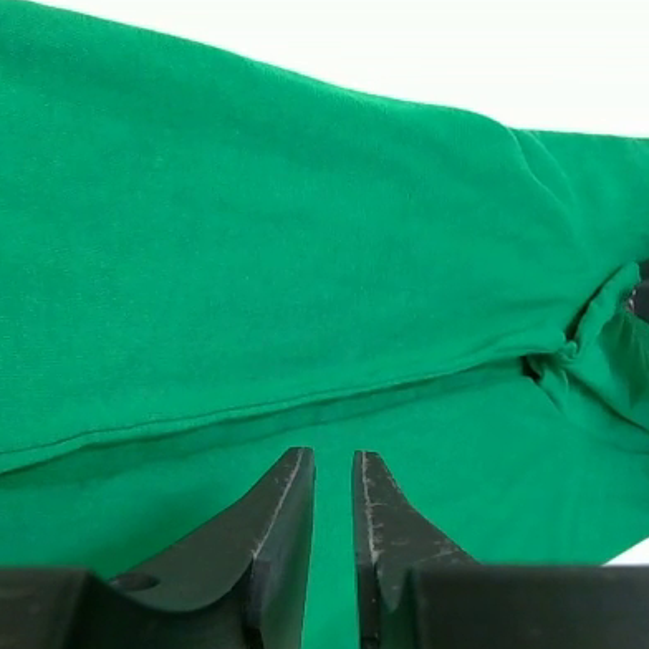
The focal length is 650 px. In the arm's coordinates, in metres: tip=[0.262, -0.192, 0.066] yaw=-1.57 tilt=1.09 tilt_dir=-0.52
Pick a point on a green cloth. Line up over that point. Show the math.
Green cloth: pixel (144, 262)
Spot straight below the gripper: (214, 450)
Gap right in the image ≈ -0.022 m
Gap up in the image ≈ 0.051 m
Image right, in the arm's axes = (cos(yaw), sin(yaw)) = (cos(-1.57), sin(-1.57)) = (0.001, -1.000)
Image up, in the arm's axes = (-sin(yaw), cos(yaw)) = (1.000, 0.001)
Move = gap right × image right + gap up × image up = -0.022 × (0.001, -1.000) + 0.051 × (1.000, 0.001) = (0.051, 0.022) m
Target = tip + move = (0.262, -0.192) + (0.051, 0.022) = (0.313, -0.170) m
Distance to move = √(0.051² + 0.022²) = 0.056 m
Already lined up (within 0.02 m)? 0.056 ≥ 0.02, so no
